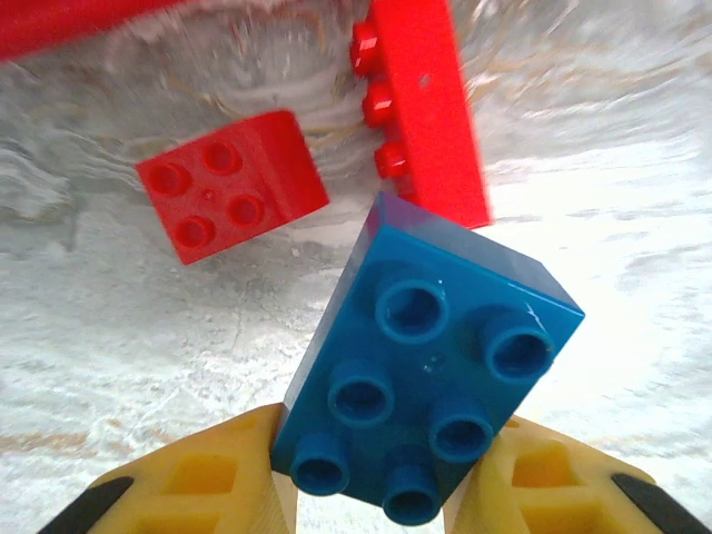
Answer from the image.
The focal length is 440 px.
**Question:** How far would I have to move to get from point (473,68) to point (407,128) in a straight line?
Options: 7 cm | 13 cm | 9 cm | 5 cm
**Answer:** 5 cm

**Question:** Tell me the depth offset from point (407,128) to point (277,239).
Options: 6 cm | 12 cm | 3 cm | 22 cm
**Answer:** 3 cm

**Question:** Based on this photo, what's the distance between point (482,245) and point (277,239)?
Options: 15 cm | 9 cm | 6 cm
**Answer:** 9 cm

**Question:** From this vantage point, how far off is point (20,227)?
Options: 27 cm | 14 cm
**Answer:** 14 cm

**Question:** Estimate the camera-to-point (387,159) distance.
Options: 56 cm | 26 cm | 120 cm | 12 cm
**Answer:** 12 cm

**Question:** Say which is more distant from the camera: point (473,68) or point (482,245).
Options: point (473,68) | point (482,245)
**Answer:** point (473,68)

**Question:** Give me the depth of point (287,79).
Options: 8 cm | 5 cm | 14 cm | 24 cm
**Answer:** 14 cm

